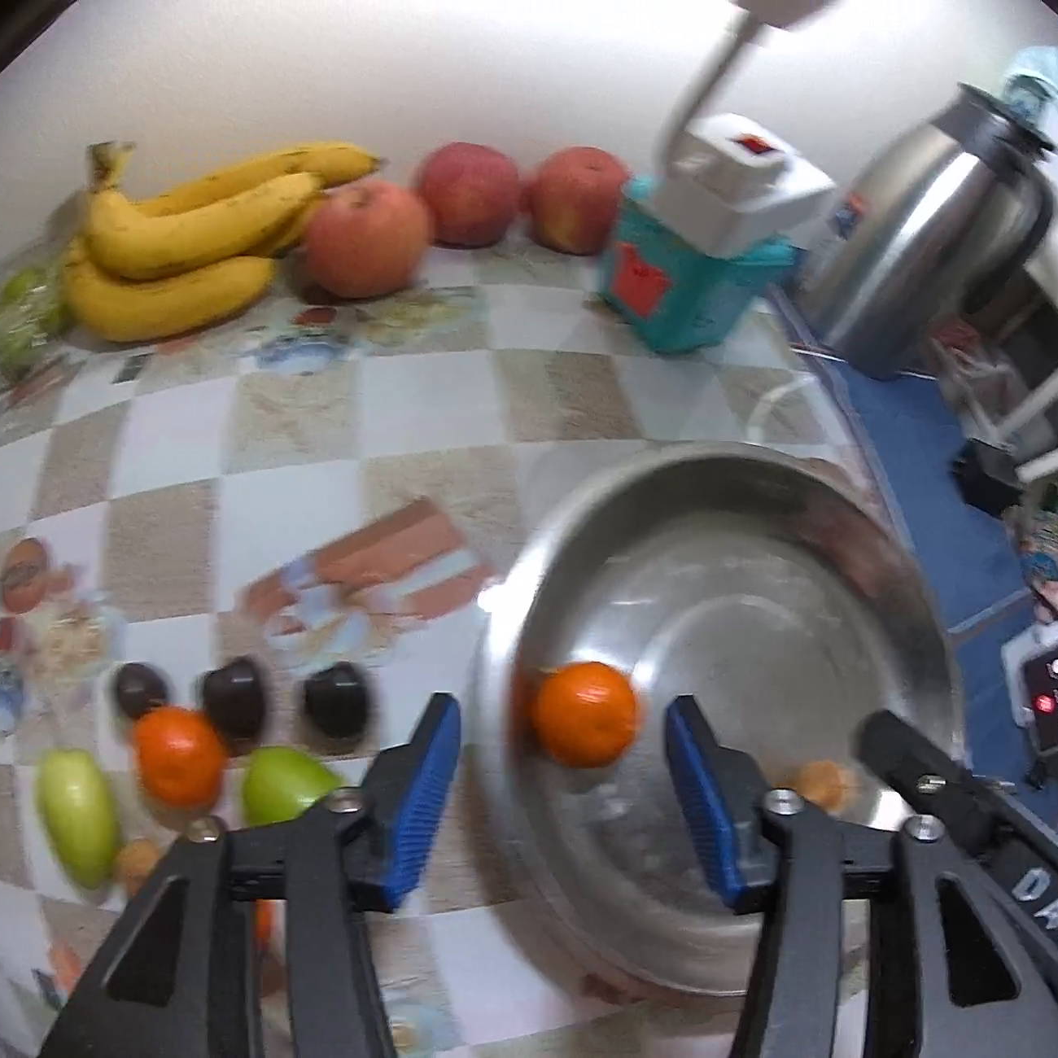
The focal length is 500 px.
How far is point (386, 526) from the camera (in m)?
0.189
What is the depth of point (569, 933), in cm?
12.1
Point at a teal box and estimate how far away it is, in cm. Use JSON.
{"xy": [678, 295], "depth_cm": 22.2}
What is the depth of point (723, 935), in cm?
15.1
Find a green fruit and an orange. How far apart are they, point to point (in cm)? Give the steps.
Green fruit: at (285, 780), depth ≈ 12.2 cm
Orange: at (583, 710), depth ≈ 15.1 cm
Gap in the image plane ≈ 9.0 cm
Depth gap = 15.1 - 12.2 = 2.9 cm
Distance = sqrt(gap in the image plane^2 + depth gap^2) = sqrt(9.0^2 + 2.9^2) = 9.5 cm
